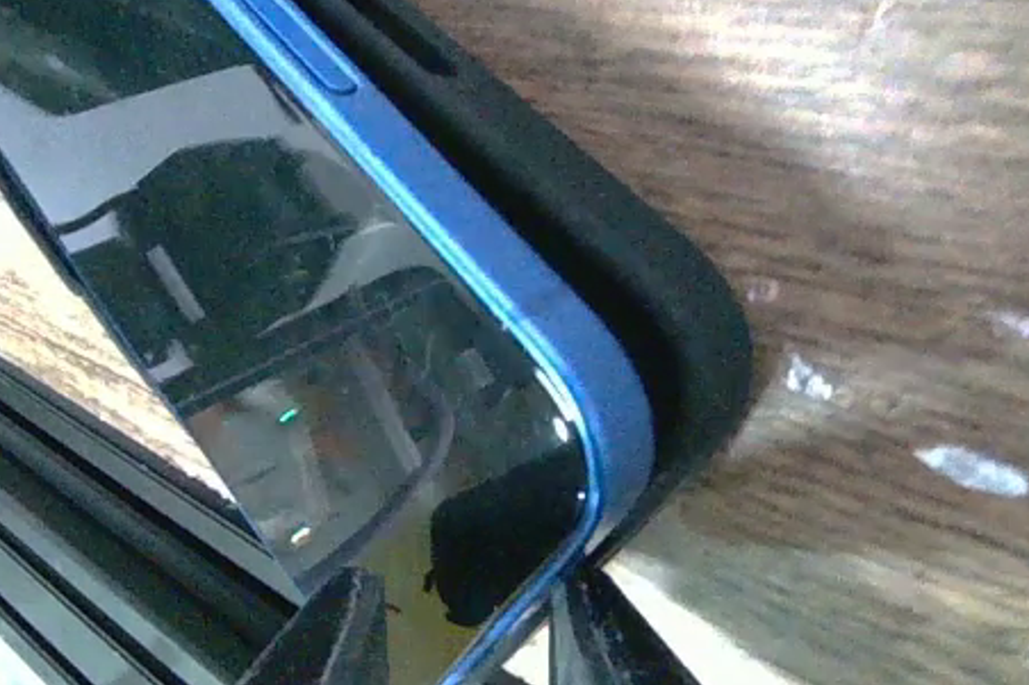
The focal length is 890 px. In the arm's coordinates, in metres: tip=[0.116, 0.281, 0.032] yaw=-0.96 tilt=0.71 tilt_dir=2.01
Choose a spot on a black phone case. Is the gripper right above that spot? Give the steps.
Black phone case: pixel (652, 328)
Spot straight below the gripper: (470, 621)
Gap right in the picture ≈ 0.013 m
Gap up in the picture ≈ 0.034 m
Picture right, in the arm's axes = (cos(yaw), sin(yaw)) = (cos(-0.96), sin(-0.96)) = (0.574, -0.819)
Picture up, in the arm's axes = (-sin(yaw), cos(yaw)) = (0.819, 0.574)
Move = gap right * picture right + gap up * picture up = 0.013 * (0.574, -0.819) + 0.034 * (0.819, 0.574) = (0.035, 0.009) m
Target = tip + move = (0.116, 0.281) + (0.035, 0.009) = (0.151, 0.290) m
Length of the move = sqrt(0.035^2 + 0.009^2) = 0.036 m
Lined up (within 0.02 m)? 0.036 >= 0.02, so no
